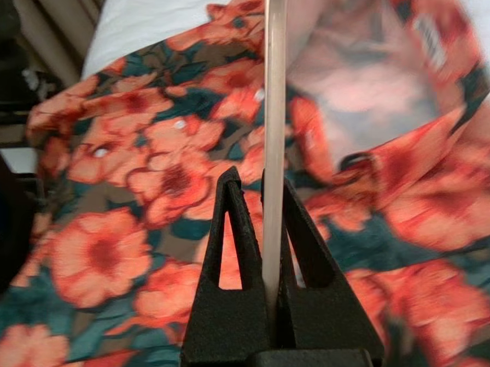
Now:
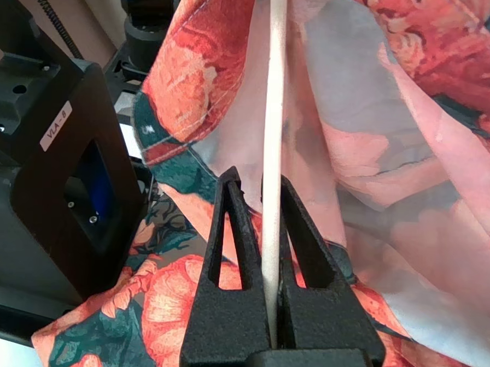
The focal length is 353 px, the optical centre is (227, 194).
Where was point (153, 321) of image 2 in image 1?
[64, 276]
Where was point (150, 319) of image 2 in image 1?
[60, 276]
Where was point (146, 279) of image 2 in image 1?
[49, 245]
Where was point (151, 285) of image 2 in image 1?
[55, 248]
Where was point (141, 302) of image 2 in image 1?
[49, 264]
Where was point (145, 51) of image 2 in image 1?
[1, 81]
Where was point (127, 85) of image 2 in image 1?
out of view
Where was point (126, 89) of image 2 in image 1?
out of view
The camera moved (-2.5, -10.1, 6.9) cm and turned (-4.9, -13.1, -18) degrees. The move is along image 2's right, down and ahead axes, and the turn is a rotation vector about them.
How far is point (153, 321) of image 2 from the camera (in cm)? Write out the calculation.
Match in image 1: (64, 276)
Lens distortion: small
Without the rotation = (64, 276) rotated by (4.9, 13.1, 18) degrees = (143, 203)
Disparity in y = 203 − 321 = -118 px
Pixels from centre = 203 − 194 = 9 px
Depth = (focal length × move down − pixels from centre × move ahead) ÷ disparity = (353 × (-10.1) − 9 × 6.9) ÷ (-118) = (-3565.3 − 62.1) ÷ (-118) = -3627.4 ÷ (-118) = 30.7 cm
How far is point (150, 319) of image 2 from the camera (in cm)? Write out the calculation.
Match in image 1: (60, 276)
Lens distortion: small
Without the rotation = (60, 276) rotated by (4.9, 13.1, 18) degrees = (140, 201)
Disparity in y = 201 − 319 = -118 px
Pixels from centre = 201 − 194 = 7 px
Depth = (focal length × move down − pixels from centre × move ahead) ÷ disparity = (353 × (-10.1) − 7 × 6.9) ÷ (-118) = (-3565.3 − 48.3) ÷ (-118) = -3613.6 ÷ (-118) = 30.6 cm
